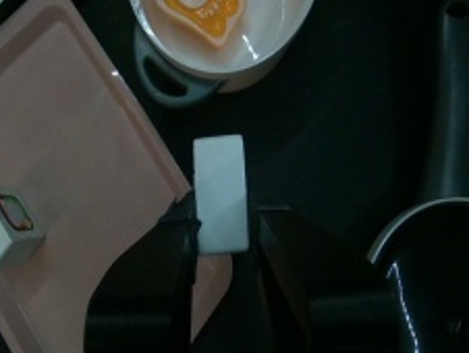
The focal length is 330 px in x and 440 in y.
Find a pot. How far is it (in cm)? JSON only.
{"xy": [432, 306], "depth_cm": 20.8}
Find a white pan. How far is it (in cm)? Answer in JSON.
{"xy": [277, 9], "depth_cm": 22.9}
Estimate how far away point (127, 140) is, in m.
0.244
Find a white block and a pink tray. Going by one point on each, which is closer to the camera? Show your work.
White block: at (221, 198), depth ≈ 12.5 cm
Pink tray: at (42, 173), depth ≈ 24.8 cm
Comparison: 12.5 < 24.8
Closer: white block
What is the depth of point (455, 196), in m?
0.195
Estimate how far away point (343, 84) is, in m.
0.236
